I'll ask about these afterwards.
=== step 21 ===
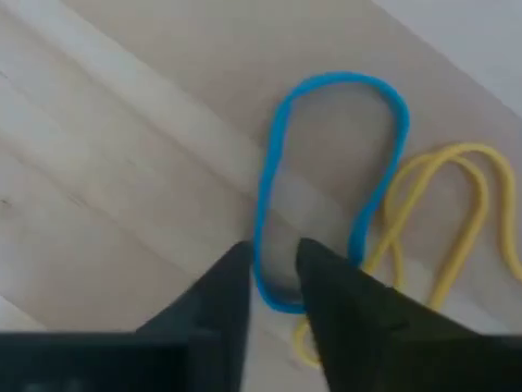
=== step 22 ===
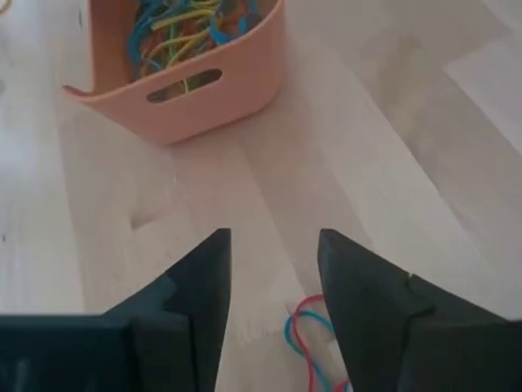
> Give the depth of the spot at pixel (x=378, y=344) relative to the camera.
roughly 7.1 cm
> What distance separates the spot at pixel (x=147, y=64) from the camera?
roughly 27.5 cm
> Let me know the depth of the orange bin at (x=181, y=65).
roughly 18.6 cm
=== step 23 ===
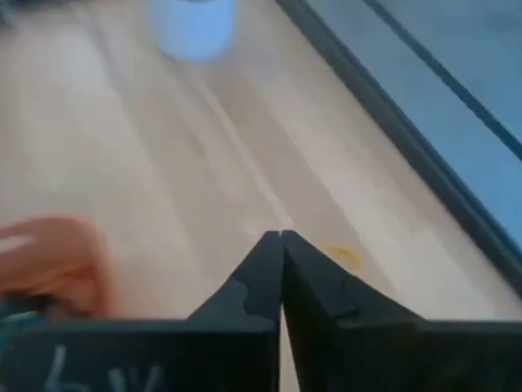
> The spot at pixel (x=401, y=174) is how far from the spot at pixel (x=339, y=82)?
roughly 13.5 cm
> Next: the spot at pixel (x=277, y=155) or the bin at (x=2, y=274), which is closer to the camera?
the bin at (x=2, y=274)
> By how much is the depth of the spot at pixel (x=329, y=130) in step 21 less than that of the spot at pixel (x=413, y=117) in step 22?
15.9 cm
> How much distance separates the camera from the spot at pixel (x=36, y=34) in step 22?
roughly 36.6 cm
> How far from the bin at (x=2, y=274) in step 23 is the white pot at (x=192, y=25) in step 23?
roughly 28.7 cm
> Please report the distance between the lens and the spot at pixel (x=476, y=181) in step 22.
roughly 20.5 cm
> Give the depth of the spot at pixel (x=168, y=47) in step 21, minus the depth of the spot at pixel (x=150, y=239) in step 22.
-17.1 cm
